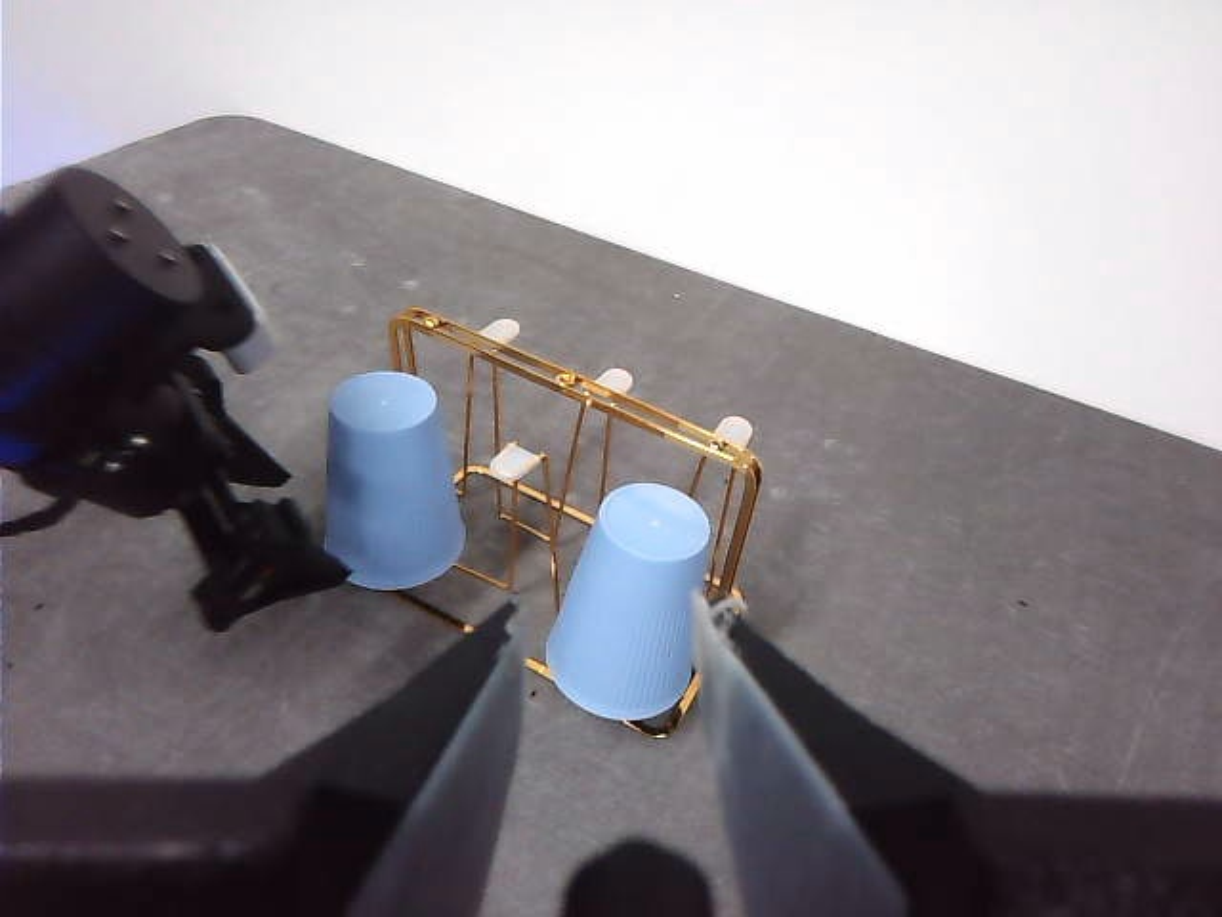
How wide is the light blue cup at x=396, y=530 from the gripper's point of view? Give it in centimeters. Probably around 6.3 cm.
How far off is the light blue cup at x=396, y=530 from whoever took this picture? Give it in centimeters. About 46.9 cm from the camera.
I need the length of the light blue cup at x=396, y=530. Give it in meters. Maybe 0.124 m.
